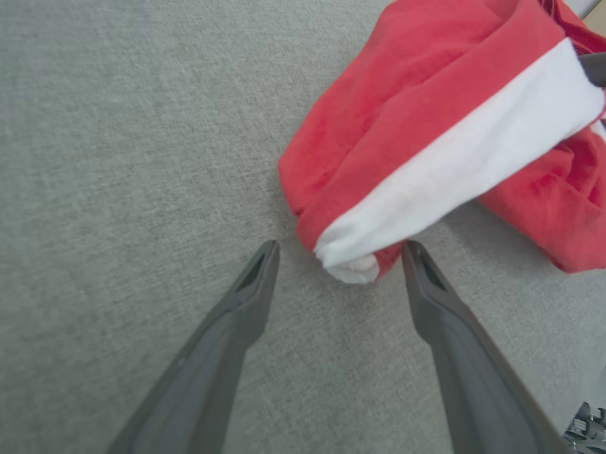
Pick the farther one: point (x=278, y=99) or point (x=541, y=250). Answer: The more distant is point (x=541, y=250).
please estimate depth for point (x=53, y=360) Answer: Looks like 7.9 cm.
What's the z-distance of point (x=424, y=391) from the camera? Answer: I'd estimate 10.6 cm.
How far off is point (x=290, y=129) from whoever took this picture? Answer: Maybe 12.8 cm.
How far back from the lens is point (x=149, y=70)? Answer: Looks like 12.0 cm.
Checking: how far is point (x=427, y=215) from my camera right now? Answer: Roughly 8.2 cm from the viewpoint.
Could you work out the distance between point (x=278, y=99) and point (x=424, y=391)? Answer: Somewhere around 12.9 cm.
How far apart are point (x=290, y=129) and point (x=541, y=250) in real space, point to point? Answer: It's about 14.7 cm.
